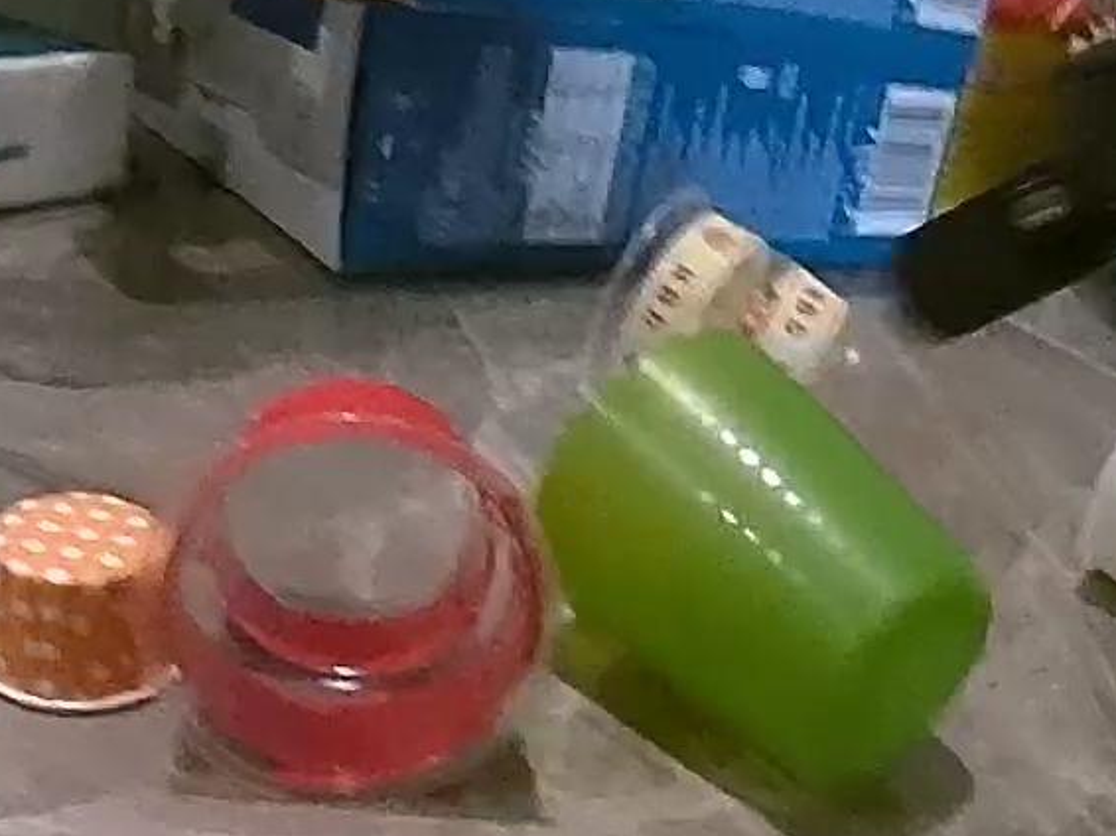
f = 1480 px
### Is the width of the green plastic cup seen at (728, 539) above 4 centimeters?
yes

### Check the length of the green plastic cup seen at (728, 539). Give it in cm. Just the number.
9.4

